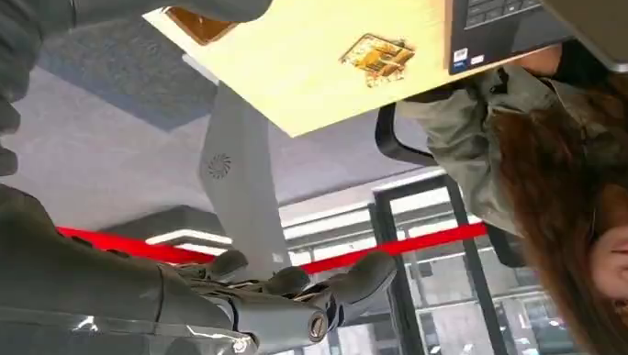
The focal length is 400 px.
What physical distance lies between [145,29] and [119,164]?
120.3 cm

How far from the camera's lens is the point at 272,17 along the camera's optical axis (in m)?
0.423

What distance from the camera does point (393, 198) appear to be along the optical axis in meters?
3.622

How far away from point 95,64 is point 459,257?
2913 millimetres

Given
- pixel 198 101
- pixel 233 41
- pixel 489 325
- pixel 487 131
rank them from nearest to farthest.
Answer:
pixel 233 41
pixel 487 131
pixel 198 101
pixel 489 325

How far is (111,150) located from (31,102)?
1.786 ft

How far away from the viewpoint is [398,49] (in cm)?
51.2

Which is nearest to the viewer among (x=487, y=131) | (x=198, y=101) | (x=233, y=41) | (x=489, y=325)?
(x=233, y=41)

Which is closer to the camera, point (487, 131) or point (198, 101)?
point (487, 131)

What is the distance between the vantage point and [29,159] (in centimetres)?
207.3

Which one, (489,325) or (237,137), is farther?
(489,325)

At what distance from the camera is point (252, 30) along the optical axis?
0.436 meters

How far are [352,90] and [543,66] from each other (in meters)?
0.332

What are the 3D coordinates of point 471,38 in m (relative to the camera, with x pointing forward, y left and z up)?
(0.502, -0.192, 0.170)

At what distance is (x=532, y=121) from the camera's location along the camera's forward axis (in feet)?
2.252

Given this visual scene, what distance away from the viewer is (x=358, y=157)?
2.811 metres

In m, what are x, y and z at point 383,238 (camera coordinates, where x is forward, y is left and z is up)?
(3.583, -0.608, -0.542)

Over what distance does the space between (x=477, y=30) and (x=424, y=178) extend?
3.046 m

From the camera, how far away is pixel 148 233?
3.225 metres

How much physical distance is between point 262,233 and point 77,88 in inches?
41.48

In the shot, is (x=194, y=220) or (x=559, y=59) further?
(x=194, y=220)

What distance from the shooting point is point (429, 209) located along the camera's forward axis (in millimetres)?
3672

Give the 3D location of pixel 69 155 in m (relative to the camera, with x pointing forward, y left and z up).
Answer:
(2.120, 1.367, 0.124)
